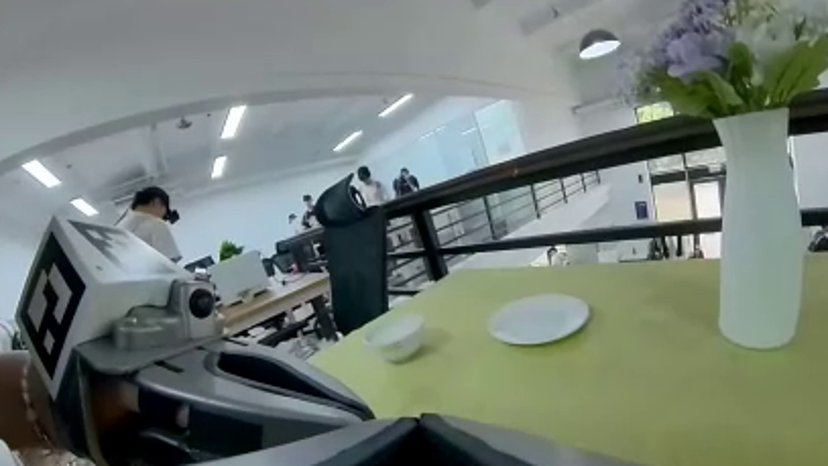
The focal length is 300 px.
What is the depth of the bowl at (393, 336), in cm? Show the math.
Physical span ≈ 8.9 cm
Edges: (380, 356), (420, 315)
Apparent span = √((420 − 380)² + (356 − 315)²) = 57 px
Depth = focal length × physical span ÷ apparent span = 300 × 8.9 ÷ 57 = 46.8 cm
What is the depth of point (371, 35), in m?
2.658
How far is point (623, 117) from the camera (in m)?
4.538
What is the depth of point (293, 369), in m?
0.151
